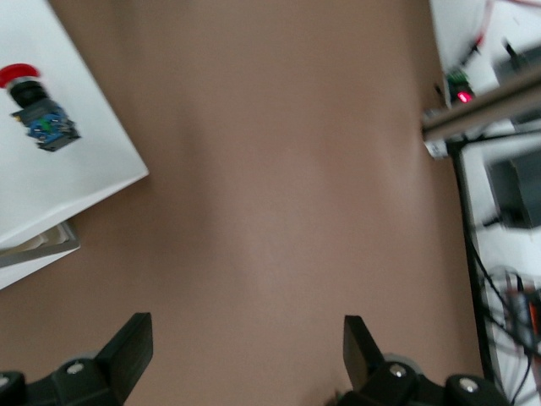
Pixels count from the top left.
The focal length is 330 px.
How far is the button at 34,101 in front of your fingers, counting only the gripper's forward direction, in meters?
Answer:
0.160m
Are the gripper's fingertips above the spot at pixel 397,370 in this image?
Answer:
yes
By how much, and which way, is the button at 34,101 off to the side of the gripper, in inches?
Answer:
8.4in to the left
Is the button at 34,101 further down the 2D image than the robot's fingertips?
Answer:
no
